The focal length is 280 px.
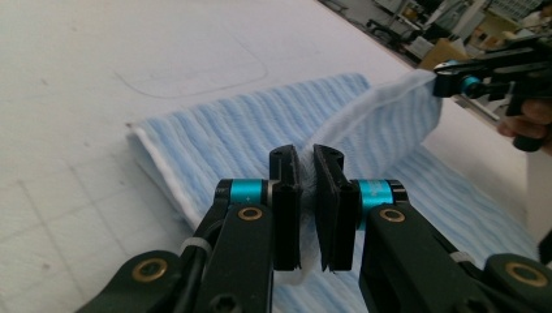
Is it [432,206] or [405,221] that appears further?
[432,206]

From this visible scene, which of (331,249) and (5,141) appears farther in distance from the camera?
(5,141)

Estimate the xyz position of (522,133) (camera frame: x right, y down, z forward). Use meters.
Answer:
(0.242, -0.023, 0.276)

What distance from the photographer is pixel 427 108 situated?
9.88 inches

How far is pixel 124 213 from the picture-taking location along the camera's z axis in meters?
0.136

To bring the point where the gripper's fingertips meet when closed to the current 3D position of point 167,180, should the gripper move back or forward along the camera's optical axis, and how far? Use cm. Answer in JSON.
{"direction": "forward", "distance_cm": 3.5}

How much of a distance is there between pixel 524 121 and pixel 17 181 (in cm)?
38.5

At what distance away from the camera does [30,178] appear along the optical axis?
5.15 inches

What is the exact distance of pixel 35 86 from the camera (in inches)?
6.58

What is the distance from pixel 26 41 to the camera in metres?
0.190

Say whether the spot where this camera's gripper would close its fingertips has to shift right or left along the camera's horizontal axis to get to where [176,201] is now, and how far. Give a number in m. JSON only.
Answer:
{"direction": "left", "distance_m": 0.060}

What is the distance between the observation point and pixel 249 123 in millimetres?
208

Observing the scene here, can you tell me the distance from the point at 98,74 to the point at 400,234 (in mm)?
212

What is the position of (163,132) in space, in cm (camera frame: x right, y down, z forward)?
(-6.7, -1.4, 16.8)

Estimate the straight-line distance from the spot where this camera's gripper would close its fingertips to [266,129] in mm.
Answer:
103

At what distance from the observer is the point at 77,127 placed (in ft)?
0.521

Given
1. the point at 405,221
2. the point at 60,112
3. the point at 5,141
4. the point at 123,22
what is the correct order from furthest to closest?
the point at 123,22 > the point at 60,112 > the point at 5,141 > the point at 405,221

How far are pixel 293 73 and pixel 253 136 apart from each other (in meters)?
0.139

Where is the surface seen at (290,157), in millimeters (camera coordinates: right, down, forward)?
(5, 0, 93)

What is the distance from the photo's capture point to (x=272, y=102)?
234 millimetres

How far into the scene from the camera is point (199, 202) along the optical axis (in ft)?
0.476

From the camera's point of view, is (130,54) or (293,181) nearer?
(293,181)

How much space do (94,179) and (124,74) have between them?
0.095 m

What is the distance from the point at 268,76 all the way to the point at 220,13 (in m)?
0.129

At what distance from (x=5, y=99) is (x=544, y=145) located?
43.5 centimetres

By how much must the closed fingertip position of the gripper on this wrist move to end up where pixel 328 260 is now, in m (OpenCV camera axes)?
(0.005, 0.022, -0.034)

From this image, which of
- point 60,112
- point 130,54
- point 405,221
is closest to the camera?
point 405,221
